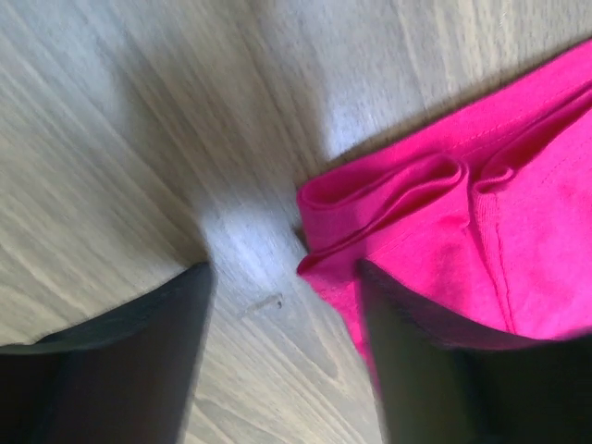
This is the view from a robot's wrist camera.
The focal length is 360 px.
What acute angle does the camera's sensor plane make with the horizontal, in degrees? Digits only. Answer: 34
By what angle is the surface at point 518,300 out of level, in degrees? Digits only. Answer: 5
